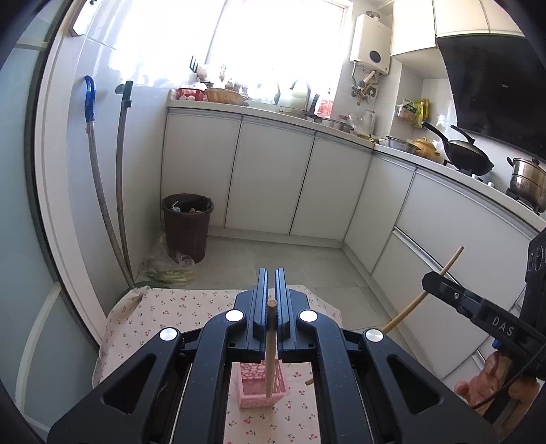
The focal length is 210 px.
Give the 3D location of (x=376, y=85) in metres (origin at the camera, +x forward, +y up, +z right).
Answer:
(1.378, 1.194, 0.895)

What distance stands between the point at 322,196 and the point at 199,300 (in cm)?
95.6

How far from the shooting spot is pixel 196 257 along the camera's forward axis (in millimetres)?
999

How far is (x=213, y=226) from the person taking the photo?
1.222m

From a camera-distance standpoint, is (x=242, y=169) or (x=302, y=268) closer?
(x=242, y=169)

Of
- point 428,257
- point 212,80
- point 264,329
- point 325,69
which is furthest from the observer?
point 325,69

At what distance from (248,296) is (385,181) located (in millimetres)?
1173

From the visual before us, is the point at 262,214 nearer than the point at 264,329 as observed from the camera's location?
No

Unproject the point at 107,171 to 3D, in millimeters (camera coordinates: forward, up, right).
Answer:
(484, 157, -506)

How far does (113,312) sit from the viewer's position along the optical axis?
38.2 cm

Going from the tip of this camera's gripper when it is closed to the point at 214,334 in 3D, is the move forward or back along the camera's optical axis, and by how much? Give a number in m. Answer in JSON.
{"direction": "back", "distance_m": 0.065}

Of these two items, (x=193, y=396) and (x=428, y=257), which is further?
(x=428, y=257)

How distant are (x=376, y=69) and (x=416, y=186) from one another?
1205mm

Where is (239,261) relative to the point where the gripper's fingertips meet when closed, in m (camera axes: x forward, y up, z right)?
(0.993, -0.172, -0.181)

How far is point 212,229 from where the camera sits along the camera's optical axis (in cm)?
123.2

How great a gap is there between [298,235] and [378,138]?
0.972 m

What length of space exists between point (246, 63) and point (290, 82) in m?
0.513

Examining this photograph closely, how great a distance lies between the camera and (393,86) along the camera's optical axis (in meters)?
1.218

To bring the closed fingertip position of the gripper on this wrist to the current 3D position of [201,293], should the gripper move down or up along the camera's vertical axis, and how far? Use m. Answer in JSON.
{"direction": "down", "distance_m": 0.154}

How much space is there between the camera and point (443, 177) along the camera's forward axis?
0.655 meters

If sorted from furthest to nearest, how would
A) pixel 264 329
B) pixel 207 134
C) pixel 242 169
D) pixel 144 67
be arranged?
pixel 242 169 > pixel 207 134 > pixel 144 67 > pixel 264 329

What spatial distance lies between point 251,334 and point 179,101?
3.687 ft

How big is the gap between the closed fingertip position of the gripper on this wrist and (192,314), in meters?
0.423

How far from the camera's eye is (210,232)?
123.1cm

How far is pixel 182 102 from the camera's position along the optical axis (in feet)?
2.834

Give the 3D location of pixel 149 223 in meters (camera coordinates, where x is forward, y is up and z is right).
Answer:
(0.932, 0.000, -0.624)

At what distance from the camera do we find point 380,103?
140.6cm
